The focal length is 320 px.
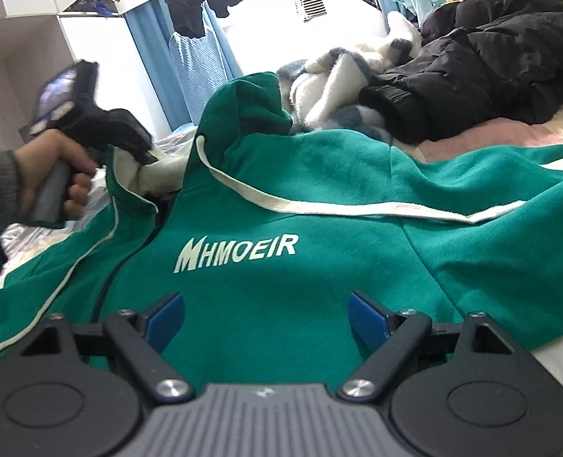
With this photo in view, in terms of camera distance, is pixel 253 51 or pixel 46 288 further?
pixel 253 51

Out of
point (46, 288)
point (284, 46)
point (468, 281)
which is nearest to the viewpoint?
point (468, 281)

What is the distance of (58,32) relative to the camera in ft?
3.30

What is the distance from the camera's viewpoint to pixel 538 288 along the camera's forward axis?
0.12 m

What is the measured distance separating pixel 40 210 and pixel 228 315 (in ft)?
0.74

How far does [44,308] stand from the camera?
0.855 ft

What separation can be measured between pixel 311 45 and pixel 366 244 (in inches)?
86.59

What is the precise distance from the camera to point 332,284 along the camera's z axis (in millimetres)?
166

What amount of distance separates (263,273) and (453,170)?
0.549 ft

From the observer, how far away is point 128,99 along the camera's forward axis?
62.90 inches

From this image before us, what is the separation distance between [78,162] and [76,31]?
146.6 centimetres

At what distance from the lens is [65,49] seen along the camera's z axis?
3.499 feet

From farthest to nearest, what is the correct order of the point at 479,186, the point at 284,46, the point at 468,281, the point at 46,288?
the point at 284,46, the point at 46,288, the point at 479,186, the point at 468,281

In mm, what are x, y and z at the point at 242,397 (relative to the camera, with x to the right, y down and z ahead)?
(-7, 33, 55)

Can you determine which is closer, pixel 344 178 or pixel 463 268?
pixel 463 268

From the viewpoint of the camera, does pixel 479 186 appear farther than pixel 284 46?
No

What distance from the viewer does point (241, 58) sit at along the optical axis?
1963 millimetres

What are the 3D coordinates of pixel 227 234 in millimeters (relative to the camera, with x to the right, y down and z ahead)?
(-43, 5, 253)

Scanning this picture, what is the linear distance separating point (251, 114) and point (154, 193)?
0.16 m

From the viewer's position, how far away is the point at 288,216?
243 millimetres

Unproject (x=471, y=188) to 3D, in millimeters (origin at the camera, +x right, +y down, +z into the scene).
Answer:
(129, -26, 187)

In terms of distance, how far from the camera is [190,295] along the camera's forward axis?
210 mm

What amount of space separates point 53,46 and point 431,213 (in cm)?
169.1
